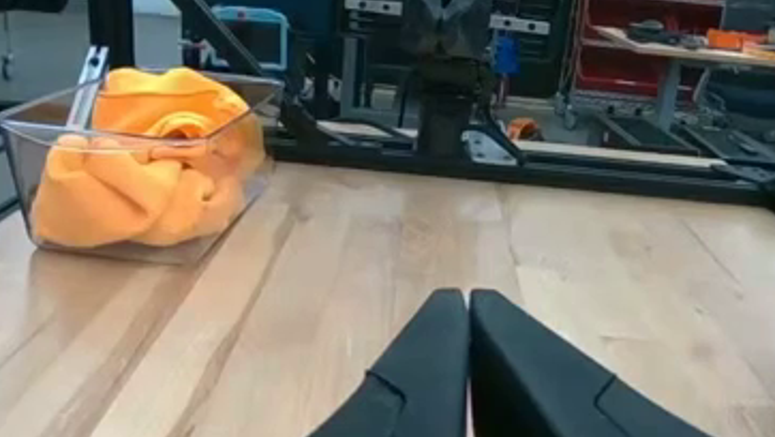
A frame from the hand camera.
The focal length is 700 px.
If the robot turns its camera a little to the left, does the cloth seen at (131, 189) move toward the middle of the view? -> Yes
In the picture, is moving to the cloth seen at (131, 189) from the centre a move towards or away from the right edge? -> Away from
